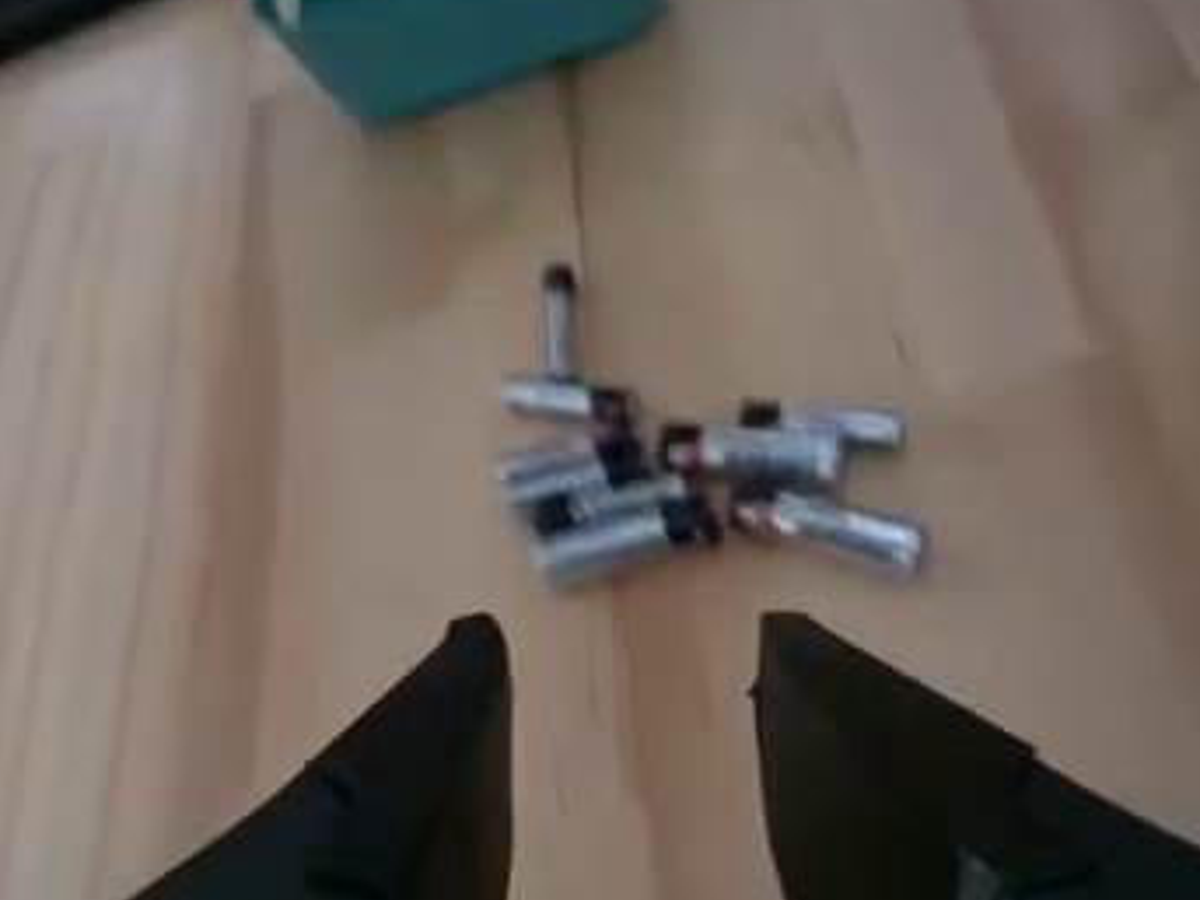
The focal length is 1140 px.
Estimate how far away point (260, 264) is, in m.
0.434
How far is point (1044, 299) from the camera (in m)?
0.301
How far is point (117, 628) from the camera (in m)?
0.369
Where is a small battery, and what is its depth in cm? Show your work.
Position in the image: (582, 555)
Endpoints: (541, 568), (715, 514)
Apparent size = sqrt((715 - 541)**2 + (568 - 514)**2) = 182 px
Actual size ~ 4.9 cm
Distance = focal length * actual size / apparent size = 1140 * 4.9 / 182 = 30.7 cm
